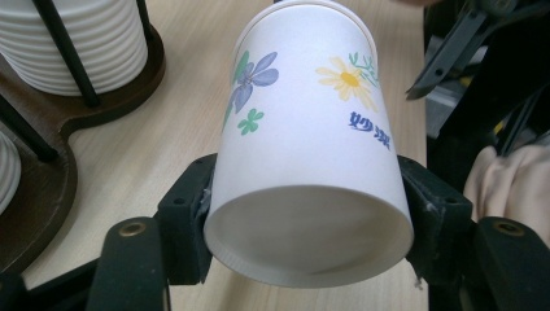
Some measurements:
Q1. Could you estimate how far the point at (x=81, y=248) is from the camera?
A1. It's roughly 133 millimeters from the lens.

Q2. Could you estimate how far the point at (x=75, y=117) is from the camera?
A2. It's roughly 154 millimeters from the lens.

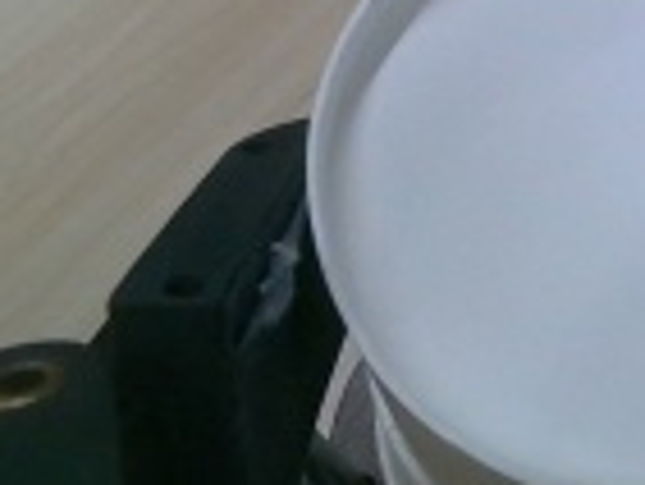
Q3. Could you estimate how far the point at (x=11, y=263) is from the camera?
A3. It's roughly 305 millimeters from the lens.

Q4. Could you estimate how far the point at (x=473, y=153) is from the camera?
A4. It's roughly 80 millimeters from the lens.

